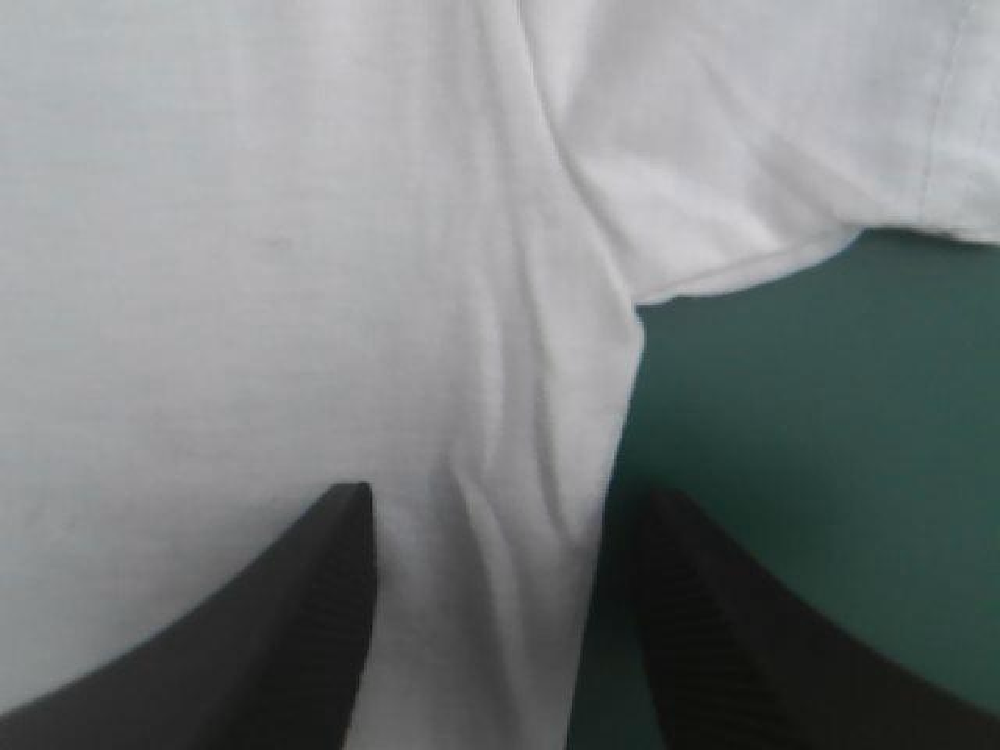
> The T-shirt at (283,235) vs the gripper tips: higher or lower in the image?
higher
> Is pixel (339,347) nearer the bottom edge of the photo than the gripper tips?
no
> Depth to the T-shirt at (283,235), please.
12.0 centimetres
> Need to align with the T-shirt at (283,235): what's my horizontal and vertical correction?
left 3.5 centimetres, up 4.6 centimetres
